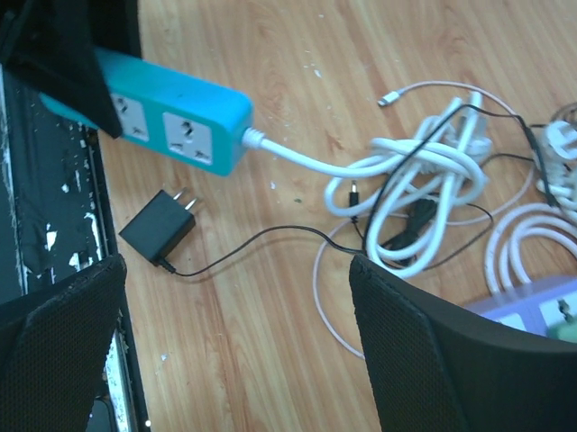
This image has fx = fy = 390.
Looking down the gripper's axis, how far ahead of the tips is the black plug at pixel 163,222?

10.4 centimeters along the approach axis.

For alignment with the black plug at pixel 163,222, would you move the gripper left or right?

Pretty sure it's left.

